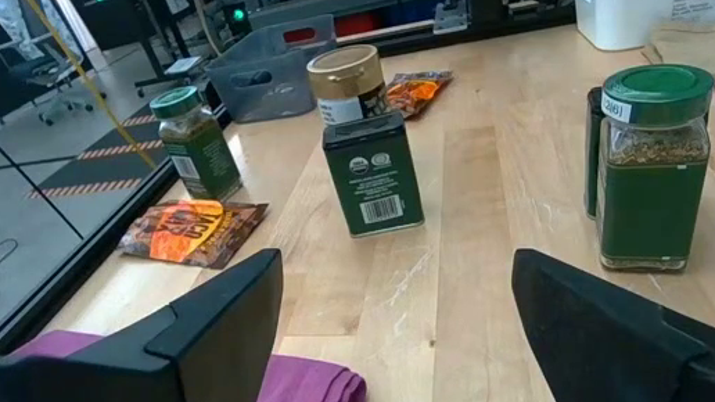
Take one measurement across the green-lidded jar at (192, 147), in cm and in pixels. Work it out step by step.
Actual size ≈ 5.0 cm
Endpoints: (172, 157), (221, 133)
Size in pixels = √((221 - 172)² + (157 - 133)²) = 55 px
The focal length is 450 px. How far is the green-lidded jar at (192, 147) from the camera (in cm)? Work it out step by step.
Distance = focal length · actual size / size in pixels = 450 · 5.0 / 55 = 40.9 cm
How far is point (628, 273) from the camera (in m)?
0.256
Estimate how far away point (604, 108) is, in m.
0.224
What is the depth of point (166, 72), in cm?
450.0
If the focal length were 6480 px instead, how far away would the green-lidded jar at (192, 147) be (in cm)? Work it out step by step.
Distance = focal length · actual size / size in pixels = 6480 · 5.0 / 55 = 589.1 cm
